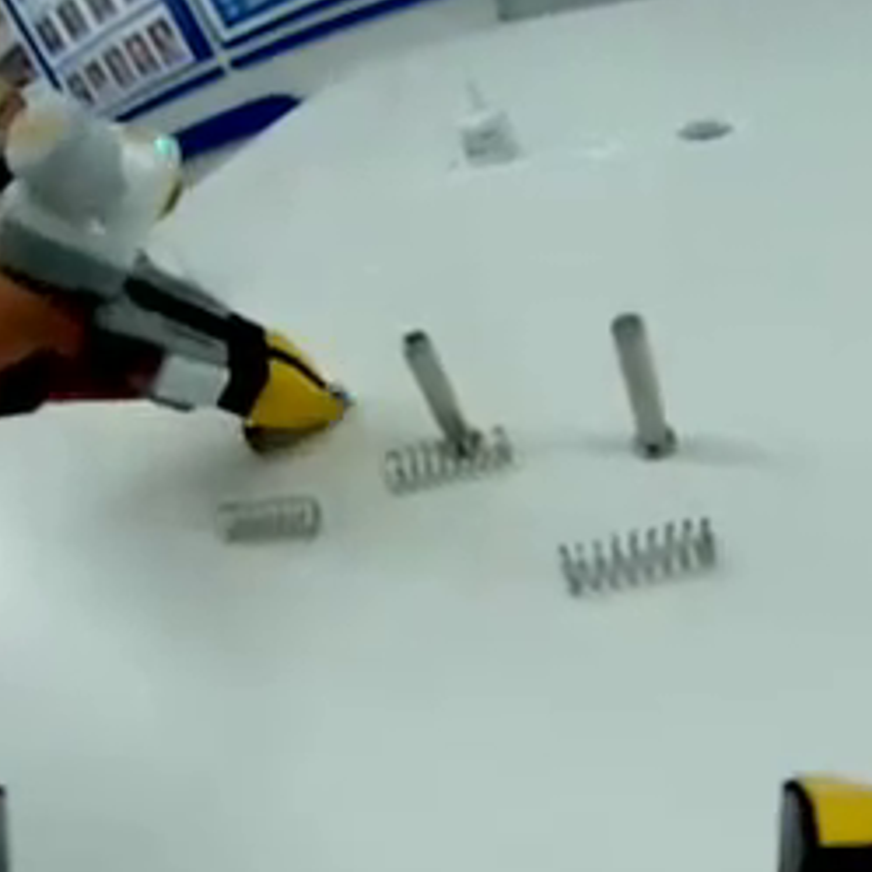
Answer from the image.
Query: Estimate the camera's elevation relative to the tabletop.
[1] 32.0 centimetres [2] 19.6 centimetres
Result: [2] 19.6 centimetres
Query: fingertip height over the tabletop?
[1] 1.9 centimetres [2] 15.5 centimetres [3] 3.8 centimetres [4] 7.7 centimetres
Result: [4] 7.7 centimetres
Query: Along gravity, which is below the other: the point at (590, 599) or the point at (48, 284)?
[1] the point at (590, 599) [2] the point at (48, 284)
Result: [1] the point at (590, 599)
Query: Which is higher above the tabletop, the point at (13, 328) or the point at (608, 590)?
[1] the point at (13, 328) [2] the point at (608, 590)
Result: [1] the point at (13, 328)
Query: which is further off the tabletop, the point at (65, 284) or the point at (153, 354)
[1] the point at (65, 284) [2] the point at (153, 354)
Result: [1] the point at (65, 284)
